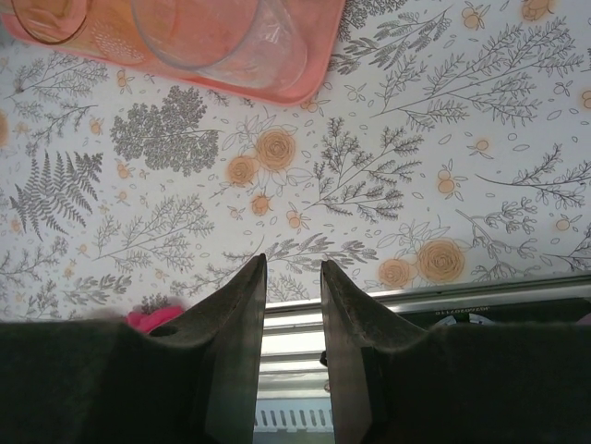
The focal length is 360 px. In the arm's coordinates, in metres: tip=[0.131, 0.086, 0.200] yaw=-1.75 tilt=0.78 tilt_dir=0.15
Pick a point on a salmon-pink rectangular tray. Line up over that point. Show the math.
Salmon-pink rectangular tray: at (317, 18)
Going straight down, the gripper lands at: (359, 213)
Error right in the picture ≈ -0.041 m
Error up in the picture ≈ 0.169 m
Picture right, in the arm's axes = (cos(yaw), sin(yaw)) = (cos(-1.75), sin(-1.75)) = (-0.178, -0.984)
Picture up, in the arm's axes = (-sin(yaw), cos(yaw)) = (0.984, -0.178)
Move = error right * picture right + error up * picture up = -0.041 * (-0.178, -0.984) + 0.169 * (0.984, -0.178) = (0.174, 0.010) m
Target = tip + move = (0.131, 0.086) + (0.174, 0.010) = (0.305, 0.096) m
Distance to move = sqrt(0.174^2 + 0.010^2) = 0.174 m
Already lined up (within 0.02 m)? 0.174 >= 0.02, so no
